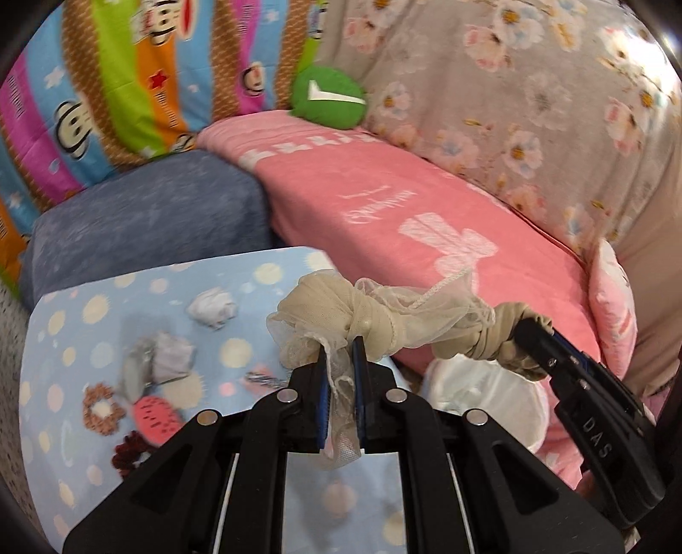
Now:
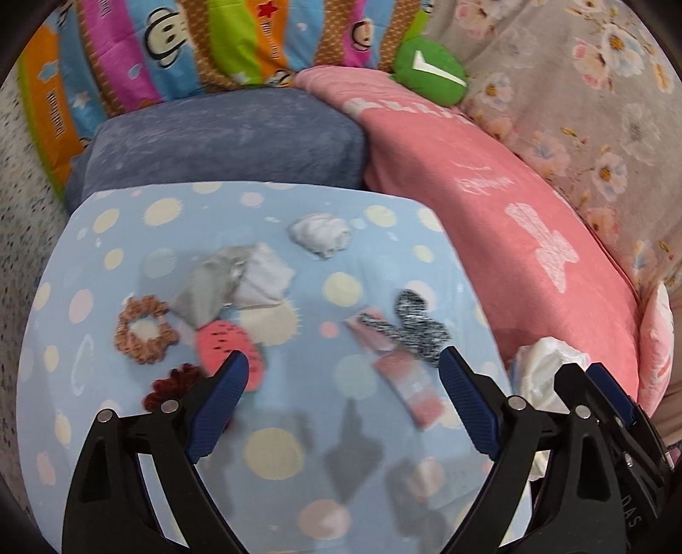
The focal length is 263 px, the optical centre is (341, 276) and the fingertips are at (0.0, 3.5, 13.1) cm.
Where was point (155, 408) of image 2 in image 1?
[120, 466]
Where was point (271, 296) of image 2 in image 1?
[179, 371]
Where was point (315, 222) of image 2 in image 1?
[203, 301]
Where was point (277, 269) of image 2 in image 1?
[177, 349]
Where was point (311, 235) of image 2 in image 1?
[201, 313]
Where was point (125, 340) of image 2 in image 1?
[90, 420]
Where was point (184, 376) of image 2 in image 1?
[133, 440]
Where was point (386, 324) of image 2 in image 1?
[268, 377]
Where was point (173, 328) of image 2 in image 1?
[120, 405]
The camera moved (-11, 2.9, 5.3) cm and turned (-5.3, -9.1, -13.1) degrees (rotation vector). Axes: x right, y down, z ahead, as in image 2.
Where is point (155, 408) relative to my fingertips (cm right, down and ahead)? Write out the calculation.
Match in image 1: (120, 466)
Lens distortion: too large to triangulate
Depth by eye ≈ 16.1 cm
Right of the camera ≈ -15.9 cm
Down from the camera ≈ 11.3 cm
Offset = (right, down, depth) - fingertips = (-15.9, 11.3, 16.1) - (0.0, 3.5, 13.1) = (-15.9, 7.8, 3.0) cm
Between the fingers? no
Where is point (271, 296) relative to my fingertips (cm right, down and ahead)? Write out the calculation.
Match in image 1: (179, 371)
Lens distortion: too large to triangulate
Depth by eye ≈ 25.8 cm
Right of the camera ≈ -7.1 cm
Down from the camera ≈ 2.0 cm
Offset = (right, down, depth) - fingertips = (-7.1, 2.0, 25.8) - (0.0, 3.5, 13.1) = (-7.1, -1.5, 12.7) cm
Between the fingers? no
